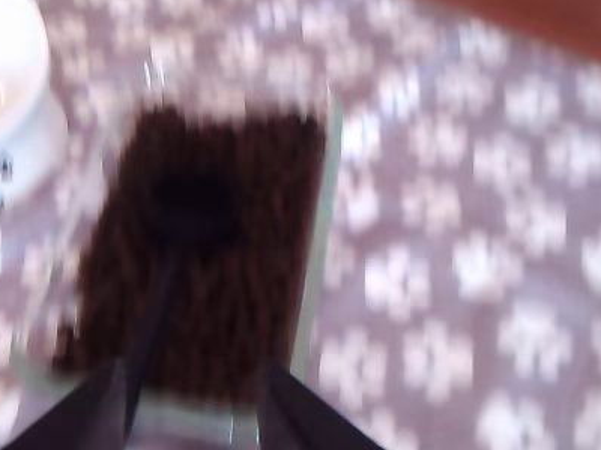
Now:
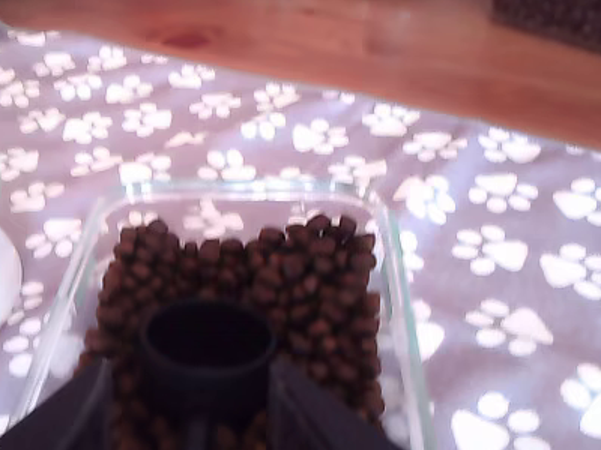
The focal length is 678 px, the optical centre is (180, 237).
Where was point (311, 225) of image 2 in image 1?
[283, 114]
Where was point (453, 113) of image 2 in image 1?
[446, 2]
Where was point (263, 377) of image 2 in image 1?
[224, 227]
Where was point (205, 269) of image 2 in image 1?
[202, 141]
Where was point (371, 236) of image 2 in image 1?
[325, 123]
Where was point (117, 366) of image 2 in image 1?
[128, 213]
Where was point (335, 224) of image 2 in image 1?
[302, 114]
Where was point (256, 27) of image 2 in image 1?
out of view
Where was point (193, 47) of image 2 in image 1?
out of view
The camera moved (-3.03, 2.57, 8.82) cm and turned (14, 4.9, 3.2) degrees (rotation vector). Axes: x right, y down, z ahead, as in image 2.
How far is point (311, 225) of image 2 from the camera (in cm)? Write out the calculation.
In image 1: (283, 114)
Lens distortion: small
Corrected for the turn = (283, 114) rotated by (-14, -4.9, -3.2) degrees = (221, 278)
Parallax in x = 221 - 311 = -90 px
Pixels from centre = 221 - 180 = 41 px
Depth = (focal length · move right - pixels from centre · move ahead) / parallax = (678 · (-3.03) - 41 · 8.82) / (-90) = (-2054.34 - 361.62) / (-90) = -2415.96 / (-90) = 26.8 cm
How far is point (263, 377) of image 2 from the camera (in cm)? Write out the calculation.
In image 1: (224, 227)
Lens distortion: small
Corrected for the turn = (224, 227) rotated by (-14, -4.9, -3.2) degrees = (170, 394)
Parallax in x = 170 - 263 = -93 px
Pixels from centre = 170 - 180 = -10 px
Depth = (focal length · move right - pixels from centre · move ahead) / parallax = (678 · (-3.03) - (-10) · 8.82) / (-93) = (-2054.34 - (-88.2)) / (-93) = -1966.14 / (-93) = 21.1 cm
